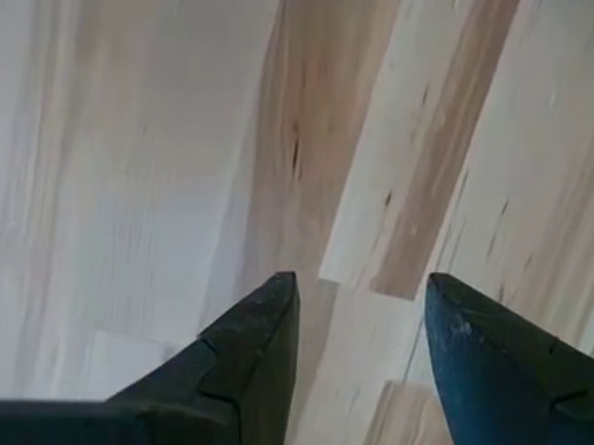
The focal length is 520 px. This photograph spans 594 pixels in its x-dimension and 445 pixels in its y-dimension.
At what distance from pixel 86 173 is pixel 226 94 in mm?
65

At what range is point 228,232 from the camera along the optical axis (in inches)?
8.66

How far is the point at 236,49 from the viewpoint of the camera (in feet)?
0.654

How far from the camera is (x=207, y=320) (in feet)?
0.759

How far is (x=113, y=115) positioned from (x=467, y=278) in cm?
16.1

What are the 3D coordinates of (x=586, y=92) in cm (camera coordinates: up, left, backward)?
(5.2, -11.7, -20.3)

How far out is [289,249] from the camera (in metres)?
0.222

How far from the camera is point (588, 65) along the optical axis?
200 millimetres

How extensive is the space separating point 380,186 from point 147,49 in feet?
0.346

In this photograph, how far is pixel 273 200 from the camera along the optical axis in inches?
8.51

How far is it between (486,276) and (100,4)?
0.190 meters

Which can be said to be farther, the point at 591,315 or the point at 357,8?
the point at 591,315

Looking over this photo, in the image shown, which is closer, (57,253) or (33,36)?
(33,36)

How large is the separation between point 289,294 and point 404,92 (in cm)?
13.5

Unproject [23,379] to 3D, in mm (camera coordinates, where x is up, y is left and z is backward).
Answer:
(-70, 122, -239)

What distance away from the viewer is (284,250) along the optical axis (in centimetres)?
22.2

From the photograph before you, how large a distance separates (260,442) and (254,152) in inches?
6.02

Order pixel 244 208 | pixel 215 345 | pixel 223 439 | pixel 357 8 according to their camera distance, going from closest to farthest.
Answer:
pixel 223 439 < pixel 215 345 < pixel 357 8 < pixel 244 208

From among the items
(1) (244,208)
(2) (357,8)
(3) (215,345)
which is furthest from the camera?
(1) (244,208)

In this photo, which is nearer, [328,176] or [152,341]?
[328,176]

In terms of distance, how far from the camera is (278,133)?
0.208 metres

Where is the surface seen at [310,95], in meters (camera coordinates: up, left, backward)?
(0.050, -0.006, -0.204)

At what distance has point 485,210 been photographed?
21.7 centimetres
